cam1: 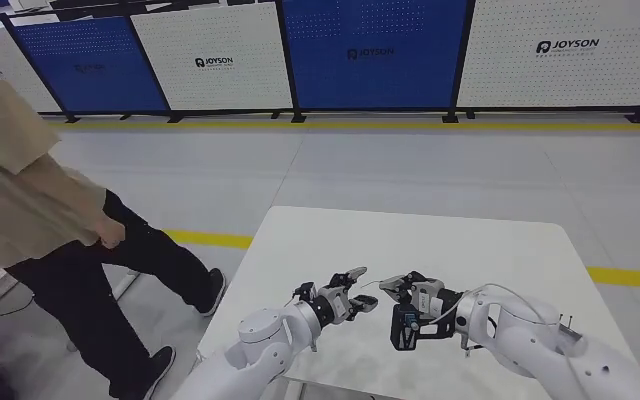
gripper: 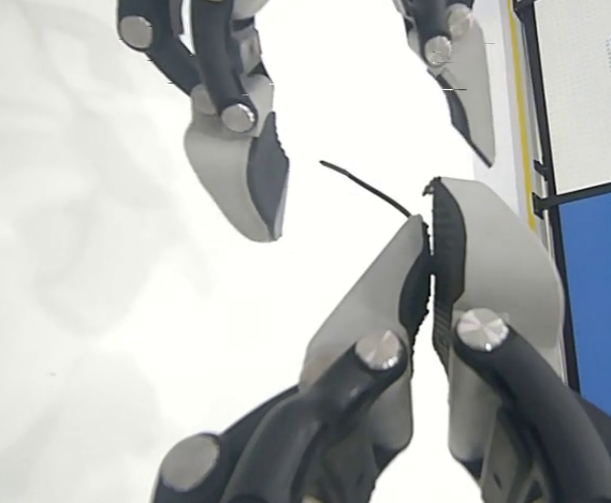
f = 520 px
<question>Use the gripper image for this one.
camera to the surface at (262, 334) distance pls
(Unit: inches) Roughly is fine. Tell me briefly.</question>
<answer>14 inches or so.</answer>
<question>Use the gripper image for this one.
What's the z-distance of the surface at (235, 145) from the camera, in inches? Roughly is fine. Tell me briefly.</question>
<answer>Its depth is about 7 inches.</answer>
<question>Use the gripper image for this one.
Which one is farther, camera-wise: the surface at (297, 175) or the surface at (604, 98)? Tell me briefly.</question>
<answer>It would be the surface at (604, 98).</answer>
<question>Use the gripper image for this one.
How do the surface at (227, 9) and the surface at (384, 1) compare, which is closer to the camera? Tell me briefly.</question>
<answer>The nearer one is the surface at (227, 9).</answer>
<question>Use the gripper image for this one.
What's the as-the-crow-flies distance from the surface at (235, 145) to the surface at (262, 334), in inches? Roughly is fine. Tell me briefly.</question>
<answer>Roughly 8 inches in a straight line.</answer>
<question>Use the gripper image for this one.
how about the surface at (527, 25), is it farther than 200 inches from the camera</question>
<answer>no</answer>
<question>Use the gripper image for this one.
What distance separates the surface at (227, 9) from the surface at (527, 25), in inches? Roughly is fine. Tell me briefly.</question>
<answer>They're about 120 inches apart.</answer>
